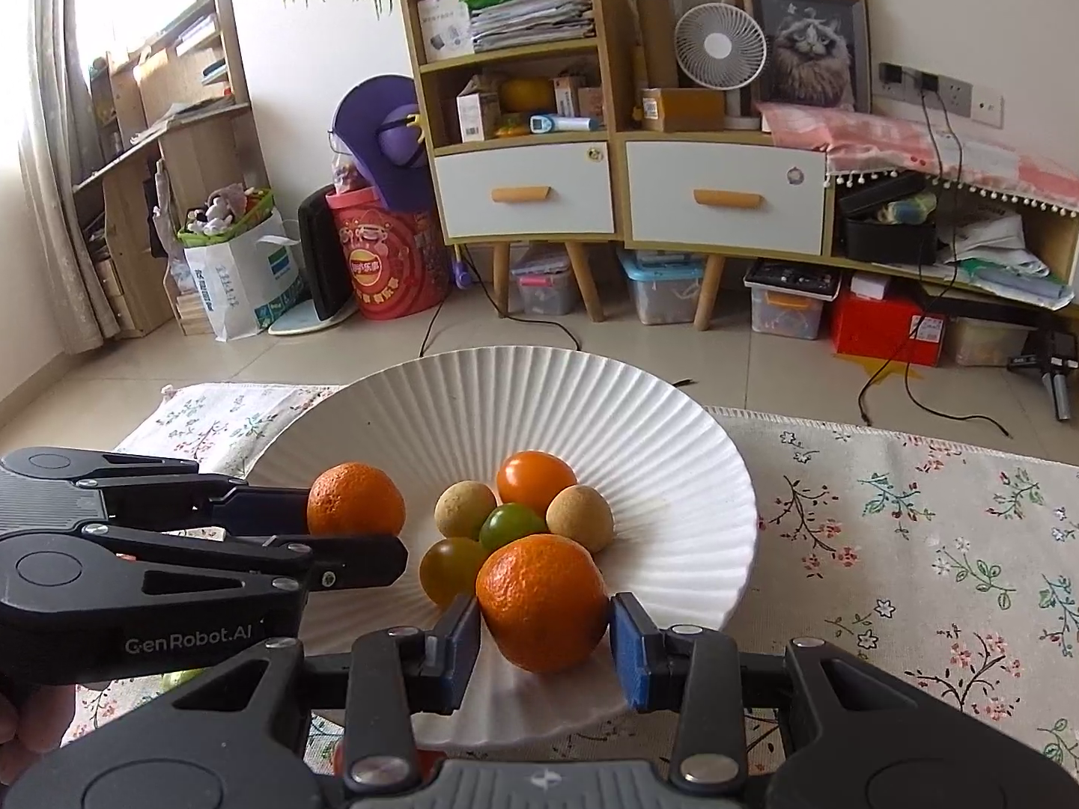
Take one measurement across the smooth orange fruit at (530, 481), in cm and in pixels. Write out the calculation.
Physical size ~ 2.7 cm
Edges: (510, 503), (556, 456)
Apparent size = sqrt((556 - 510)**2 + (503 - 456)**2) = 66 px
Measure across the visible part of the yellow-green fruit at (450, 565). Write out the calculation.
Physical size ~ 2.7 cm
Edges: (436, 605), (462, 536)
Apparent size = sqrt((462 - 436)**2 + (605 - 536)**2) = 74 px
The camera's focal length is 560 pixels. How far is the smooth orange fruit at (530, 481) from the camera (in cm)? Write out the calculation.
Depth = focal length * physical size / apparent size = 560 * 2.7 / 66 = 22.9 cm
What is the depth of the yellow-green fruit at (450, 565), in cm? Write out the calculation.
Depth = focal length * physical size / apparent size = 560 * 2.7 / 74 = 20.4 cm
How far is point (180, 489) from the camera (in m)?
0.166
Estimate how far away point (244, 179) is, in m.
1.424
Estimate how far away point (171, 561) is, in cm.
11.9
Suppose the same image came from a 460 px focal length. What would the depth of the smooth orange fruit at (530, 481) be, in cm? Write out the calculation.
Depth = focal length * physical size / apparent size = 460 * 2.7 / 66 = 18.8 cm
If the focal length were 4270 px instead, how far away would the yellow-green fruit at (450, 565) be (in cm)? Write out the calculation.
Depth = focal length * physical size / apparent size = 4270 * 2.7 / 74 = 155.8 cm
